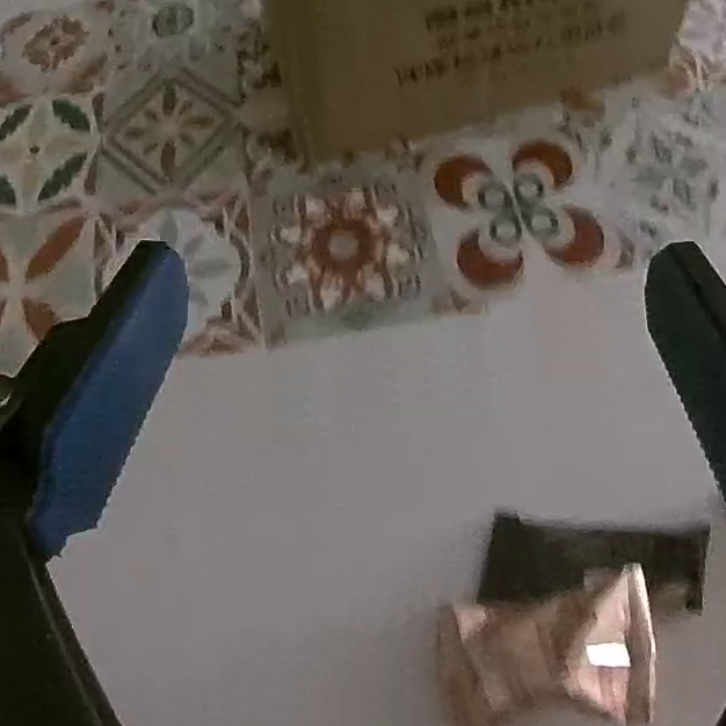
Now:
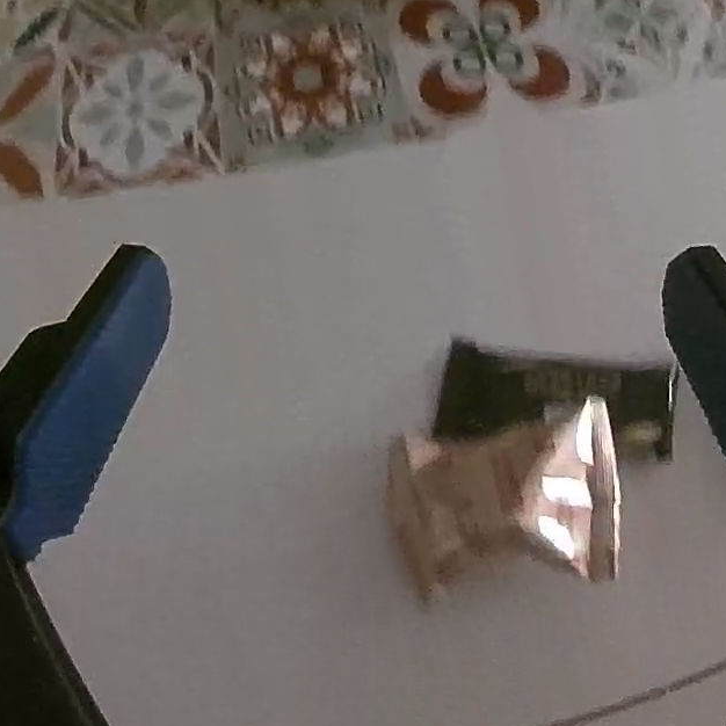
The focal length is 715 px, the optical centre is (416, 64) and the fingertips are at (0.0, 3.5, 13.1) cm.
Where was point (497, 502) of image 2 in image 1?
[542, 665]
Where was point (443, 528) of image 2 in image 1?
[492, 686]
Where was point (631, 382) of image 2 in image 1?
[664, 545]
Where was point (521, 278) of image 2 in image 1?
[560, 450]
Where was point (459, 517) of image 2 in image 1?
[507, 677]
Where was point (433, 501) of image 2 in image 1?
[481, 662]
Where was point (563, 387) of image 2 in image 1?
[601, 554]
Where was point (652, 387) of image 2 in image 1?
[684, 549]
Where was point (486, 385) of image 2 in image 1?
[529, 556]
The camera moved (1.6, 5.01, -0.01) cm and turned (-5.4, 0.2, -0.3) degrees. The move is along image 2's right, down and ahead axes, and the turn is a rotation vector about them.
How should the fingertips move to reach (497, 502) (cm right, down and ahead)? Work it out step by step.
Match in image 1: (542, 665)
Lens distortion: too large to triangulate
Depth: about 19.6 cm
Right of the camera: about 2.6 cm
Down from the camera: about 14.0 cm
From the fingertips = (right, down, depth) - fingertips = (2.6, 14.0, 19.6) - (0.0, 3.5, 13.1) = (2.6, 10.5, 6.5) cm
Between the fingers? no
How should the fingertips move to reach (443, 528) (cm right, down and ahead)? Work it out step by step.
Match in image 1: (492, 686)
Lens distortion: too large to triangulate
Depth: about 19.9 cm
Right of the camera: about 0.9 cm
Down from the camera: about 15.2 cm
From the fingertips = (right, down, depth) - fingertips = (0.9, 15.2, 19.9) - (0.0, 3.5, 13.1) = (0.9, 11.7, 6.8) cm
Between the fingers? no
